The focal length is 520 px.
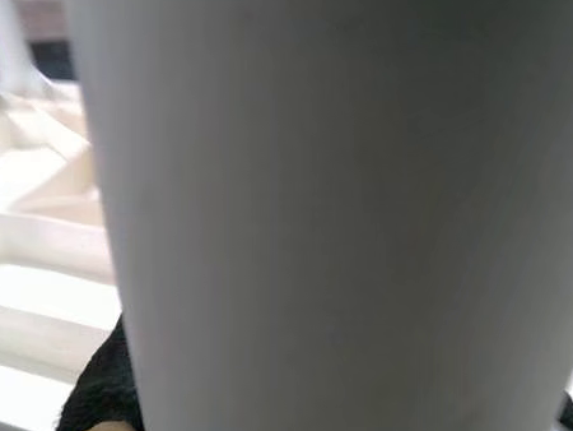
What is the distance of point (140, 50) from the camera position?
0.177 ft

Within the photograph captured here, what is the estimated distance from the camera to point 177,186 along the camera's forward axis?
0.055 m

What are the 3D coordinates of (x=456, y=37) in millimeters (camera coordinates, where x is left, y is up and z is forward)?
(-15, 16, 49)

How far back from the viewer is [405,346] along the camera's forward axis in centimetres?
5.6

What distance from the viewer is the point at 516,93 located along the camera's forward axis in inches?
2.01

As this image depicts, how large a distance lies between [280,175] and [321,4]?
0.65 inches

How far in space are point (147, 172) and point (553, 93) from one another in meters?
0.042

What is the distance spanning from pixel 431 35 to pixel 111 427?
0.058 metres

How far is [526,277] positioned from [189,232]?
3.6 centimetres

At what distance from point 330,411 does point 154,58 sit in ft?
0.142

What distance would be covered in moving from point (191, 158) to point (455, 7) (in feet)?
0.094

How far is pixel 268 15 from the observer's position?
5.0 cm

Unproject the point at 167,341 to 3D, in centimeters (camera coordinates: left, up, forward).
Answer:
(1.4, -1.5, 6.1)

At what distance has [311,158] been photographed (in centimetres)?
5.2

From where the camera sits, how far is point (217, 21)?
0.051m

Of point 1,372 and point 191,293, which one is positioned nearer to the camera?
point 191,293

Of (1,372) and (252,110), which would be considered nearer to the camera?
(252,110)

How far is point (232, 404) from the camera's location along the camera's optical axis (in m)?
0.060

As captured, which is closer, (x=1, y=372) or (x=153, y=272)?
(x=153, y=272)

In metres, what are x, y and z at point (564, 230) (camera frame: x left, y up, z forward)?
(-0.029, -0.002, 0.056)

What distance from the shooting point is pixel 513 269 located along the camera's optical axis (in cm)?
5.5
